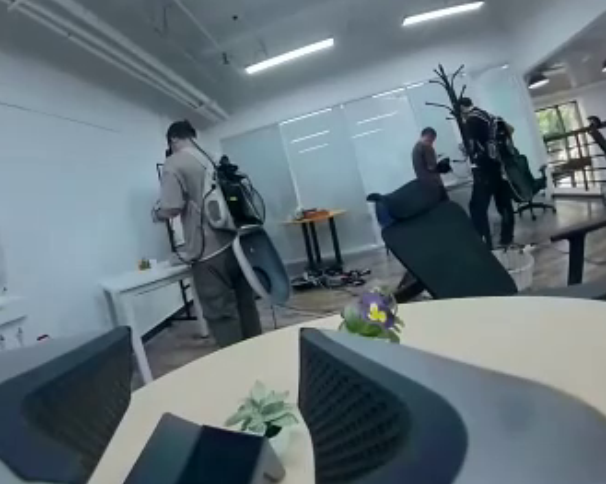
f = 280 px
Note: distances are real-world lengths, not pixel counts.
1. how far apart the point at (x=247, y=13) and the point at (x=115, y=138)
That's roughly 103.9 in.
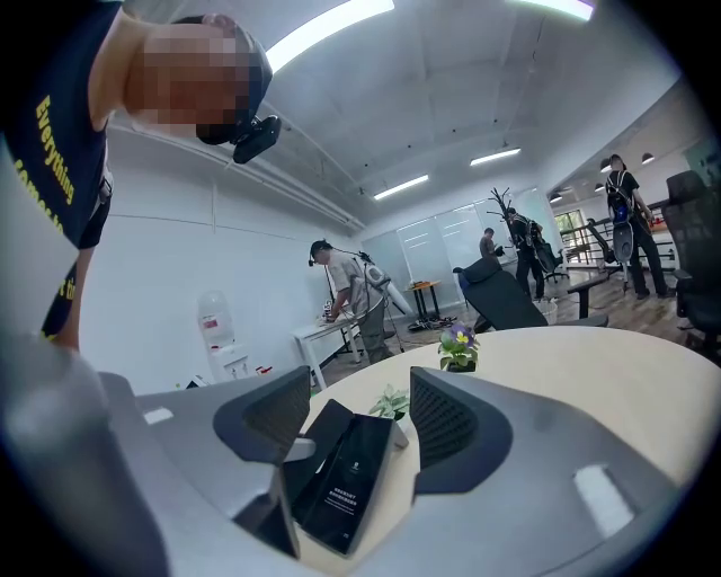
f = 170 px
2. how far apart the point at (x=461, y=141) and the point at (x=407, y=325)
That's roughly 167.2 in.
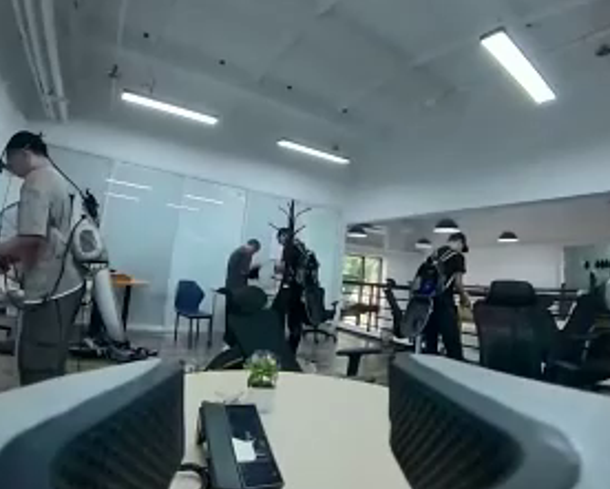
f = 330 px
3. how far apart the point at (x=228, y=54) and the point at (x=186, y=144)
That's roughly 65.6 in.
